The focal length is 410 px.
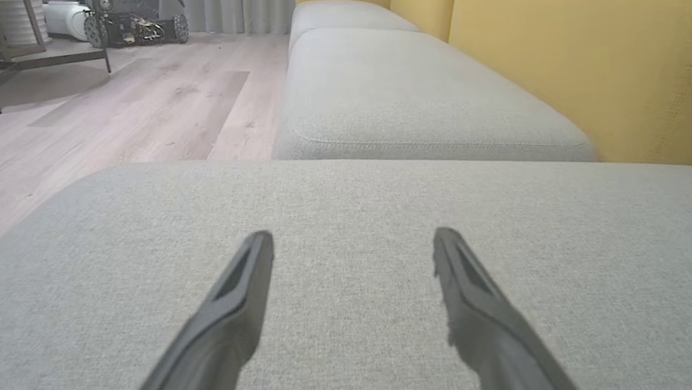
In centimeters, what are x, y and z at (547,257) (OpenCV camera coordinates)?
(16.0, 4.9, 31.7)

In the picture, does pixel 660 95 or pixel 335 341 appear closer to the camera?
pixel 335 341

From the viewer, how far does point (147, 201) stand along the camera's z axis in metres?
0.394

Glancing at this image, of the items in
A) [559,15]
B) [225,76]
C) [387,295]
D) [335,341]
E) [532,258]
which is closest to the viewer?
[335,341]

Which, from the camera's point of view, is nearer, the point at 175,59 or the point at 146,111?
the point at 146,111

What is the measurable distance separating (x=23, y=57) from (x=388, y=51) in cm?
256.9

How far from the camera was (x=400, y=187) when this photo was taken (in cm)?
42.0

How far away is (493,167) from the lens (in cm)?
48.8

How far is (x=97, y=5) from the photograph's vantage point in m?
2.727

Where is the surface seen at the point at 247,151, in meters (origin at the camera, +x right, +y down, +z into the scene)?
(-0.337, -0.150, 1.409)

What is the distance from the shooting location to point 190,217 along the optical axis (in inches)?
14.29

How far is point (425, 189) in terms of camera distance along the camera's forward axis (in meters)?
0.417

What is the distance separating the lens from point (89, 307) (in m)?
0.268

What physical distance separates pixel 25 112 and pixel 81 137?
418 millimetres

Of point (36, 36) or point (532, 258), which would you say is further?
point (36, 36)

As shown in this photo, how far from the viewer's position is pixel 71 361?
232 mm

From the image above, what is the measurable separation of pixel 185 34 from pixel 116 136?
1.955 metres

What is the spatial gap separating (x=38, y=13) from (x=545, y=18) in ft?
10.431

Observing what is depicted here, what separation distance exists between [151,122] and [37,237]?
1.394 m

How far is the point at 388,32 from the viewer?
1.477m

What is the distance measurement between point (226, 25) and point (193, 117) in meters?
2.265

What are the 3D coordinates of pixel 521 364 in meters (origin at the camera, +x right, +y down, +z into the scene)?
(0.030, 0.029, 0.067)

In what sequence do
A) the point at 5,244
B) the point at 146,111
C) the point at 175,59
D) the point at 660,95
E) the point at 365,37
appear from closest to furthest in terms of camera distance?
the point at 5,244 → the point at 660,95 → the point at 365,37 → the point at 146,111 → the point at 175,59
